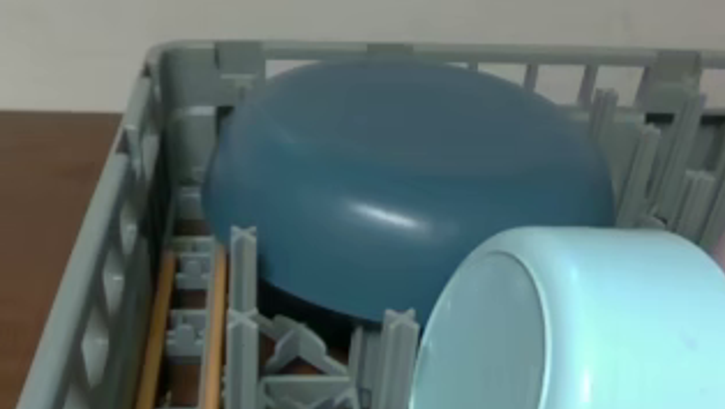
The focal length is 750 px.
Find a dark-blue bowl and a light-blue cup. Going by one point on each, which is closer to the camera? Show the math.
Dark-blue bowl: pixel (389, 158), depth ≈ 31.3 cm
Light-blue cup: pixel (587, 343), depth ≈ 18.7 cm
Comparison: 18.7 < 31.3
Closer: light-blue cup
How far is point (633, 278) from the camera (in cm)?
19.9
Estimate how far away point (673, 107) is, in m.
0.475
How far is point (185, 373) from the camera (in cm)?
34.2
